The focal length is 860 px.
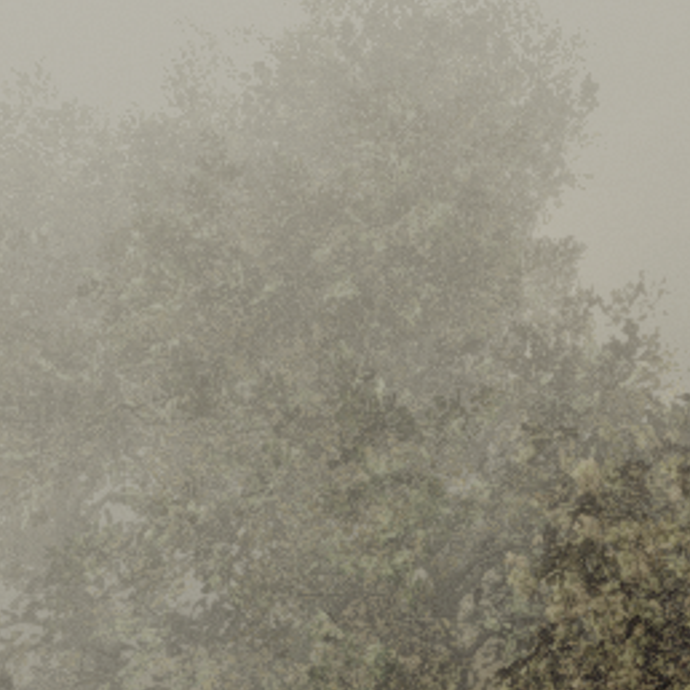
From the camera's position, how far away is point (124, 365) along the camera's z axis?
633 inches

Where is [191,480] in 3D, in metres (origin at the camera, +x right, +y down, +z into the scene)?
(-2.38, 2.11, 14.46)

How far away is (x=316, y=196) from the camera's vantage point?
1551cm

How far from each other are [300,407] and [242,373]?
1.54m

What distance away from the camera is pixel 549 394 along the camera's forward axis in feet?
55.5

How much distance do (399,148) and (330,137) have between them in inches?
166

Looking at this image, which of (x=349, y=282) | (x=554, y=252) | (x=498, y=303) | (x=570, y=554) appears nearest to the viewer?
(x=570, y=554)

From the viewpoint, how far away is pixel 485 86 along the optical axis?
18640 mm

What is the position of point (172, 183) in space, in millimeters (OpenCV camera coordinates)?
(-3383, -3365, 17829)

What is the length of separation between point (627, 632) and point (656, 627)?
0.41 metres

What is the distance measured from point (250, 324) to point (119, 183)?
28.3ft

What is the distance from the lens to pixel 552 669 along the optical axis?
11500mm

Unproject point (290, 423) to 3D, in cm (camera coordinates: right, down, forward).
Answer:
(-77, 118, 1376)

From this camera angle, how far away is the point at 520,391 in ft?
52.4

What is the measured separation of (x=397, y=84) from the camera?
620 inches

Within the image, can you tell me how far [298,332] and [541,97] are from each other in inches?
318

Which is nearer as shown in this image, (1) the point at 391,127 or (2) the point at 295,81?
(1) the point at 391,127

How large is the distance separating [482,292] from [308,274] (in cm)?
334

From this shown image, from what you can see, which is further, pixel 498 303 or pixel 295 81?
pixel 295 81

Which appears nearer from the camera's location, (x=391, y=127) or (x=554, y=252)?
(x=391, y=127)

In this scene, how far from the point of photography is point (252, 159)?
18.3 meters

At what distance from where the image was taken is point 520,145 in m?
16.2

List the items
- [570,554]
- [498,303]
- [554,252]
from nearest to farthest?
[570,554]
[498,303]
[554,252]
